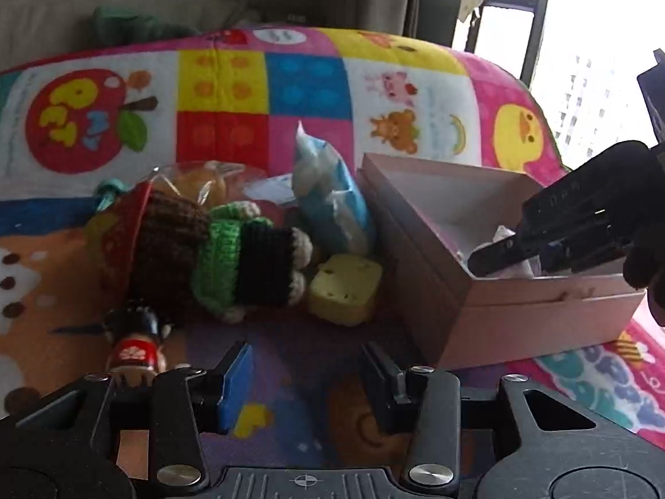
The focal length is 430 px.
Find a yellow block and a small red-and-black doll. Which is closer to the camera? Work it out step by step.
Yellow block: pixel (344, 290), depth ≈ 26.4 cm
Small red-and-black doll: pixel (135, 344), depth ≈ 19.6 cm
Comparison: 19.6 < 26.4
Closer: small red-and-black doll
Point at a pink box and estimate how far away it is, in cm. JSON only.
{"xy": [502, 293], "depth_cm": 21.8}
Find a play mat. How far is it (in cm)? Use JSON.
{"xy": [16, 235], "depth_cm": 29.8}
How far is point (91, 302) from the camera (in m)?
0.25
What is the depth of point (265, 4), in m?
1.04
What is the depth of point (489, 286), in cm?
21.4
